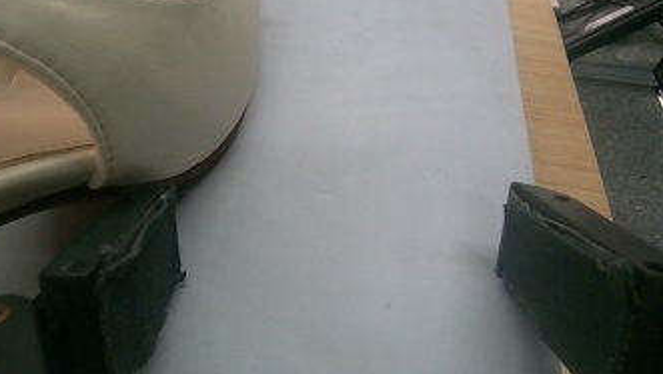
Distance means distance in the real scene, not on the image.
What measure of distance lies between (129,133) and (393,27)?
0.393 feet

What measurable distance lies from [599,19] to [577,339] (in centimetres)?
156.0

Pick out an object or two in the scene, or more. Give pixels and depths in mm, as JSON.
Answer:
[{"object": "beige flat shoe", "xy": [79, 65], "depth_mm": 69}]

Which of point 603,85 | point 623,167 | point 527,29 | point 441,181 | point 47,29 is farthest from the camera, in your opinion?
point 603,85

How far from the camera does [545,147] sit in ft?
0.526

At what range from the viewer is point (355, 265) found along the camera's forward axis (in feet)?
0.354

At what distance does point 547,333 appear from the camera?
8.2 cm

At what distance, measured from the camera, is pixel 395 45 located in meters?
0.163

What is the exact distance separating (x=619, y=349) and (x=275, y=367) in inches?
2.44

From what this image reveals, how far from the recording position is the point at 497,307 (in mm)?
103

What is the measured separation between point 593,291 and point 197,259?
82mm

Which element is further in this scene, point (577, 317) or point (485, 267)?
point (485, 267)

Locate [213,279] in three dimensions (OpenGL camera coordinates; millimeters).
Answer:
(-28, -22, -103)

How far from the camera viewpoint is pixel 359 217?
0.116 m

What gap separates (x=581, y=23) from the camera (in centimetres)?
134.2

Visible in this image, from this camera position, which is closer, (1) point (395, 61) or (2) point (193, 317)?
(2) point (193, 317)

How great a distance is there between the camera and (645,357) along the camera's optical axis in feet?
0.219

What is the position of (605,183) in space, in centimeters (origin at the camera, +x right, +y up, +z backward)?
(57.0, 0.9, -94.3)
